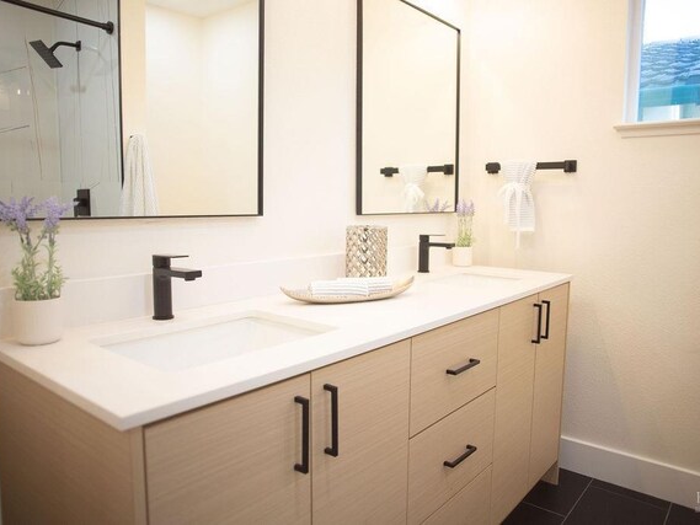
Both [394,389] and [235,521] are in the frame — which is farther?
[394,389]

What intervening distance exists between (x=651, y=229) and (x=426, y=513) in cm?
148

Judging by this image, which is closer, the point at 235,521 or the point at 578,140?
the point at 235,521

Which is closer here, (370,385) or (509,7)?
(370,385)

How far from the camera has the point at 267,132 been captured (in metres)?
1.66

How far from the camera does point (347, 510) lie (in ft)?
3.67

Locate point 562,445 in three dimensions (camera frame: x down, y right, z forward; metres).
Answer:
(0.83, 0.97, 2.41)

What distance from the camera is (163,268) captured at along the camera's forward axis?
1312 millimetres

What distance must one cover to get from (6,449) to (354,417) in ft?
2.28

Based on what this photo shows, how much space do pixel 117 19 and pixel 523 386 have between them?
5.39 feet

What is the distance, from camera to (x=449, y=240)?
2.56 m

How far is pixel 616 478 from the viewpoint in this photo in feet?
7.42

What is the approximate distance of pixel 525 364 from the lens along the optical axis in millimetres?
1857

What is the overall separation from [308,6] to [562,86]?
1.18m

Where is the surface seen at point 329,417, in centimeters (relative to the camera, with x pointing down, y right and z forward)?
(30, -4, 105)

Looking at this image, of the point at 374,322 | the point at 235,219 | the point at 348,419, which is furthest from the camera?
the point at 235,219

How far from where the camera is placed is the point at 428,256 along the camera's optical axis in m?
2.24

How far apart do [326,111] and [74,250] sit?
960mm

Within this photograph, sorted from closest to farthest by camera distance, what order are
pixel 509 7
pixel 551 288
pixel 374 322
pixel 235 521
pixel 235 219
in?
pixel 235 521, pixel 374 322, pixel 235 219, pixel 551 288, pixel 509 7

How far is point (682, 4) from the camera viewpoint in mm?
2091

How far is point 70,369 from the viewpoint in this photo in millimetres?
939

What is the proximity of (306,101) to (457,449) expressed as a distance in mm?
1187

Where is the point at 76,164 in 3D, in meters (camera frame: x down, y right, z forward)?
(-0.22, -0.62, 1.24)
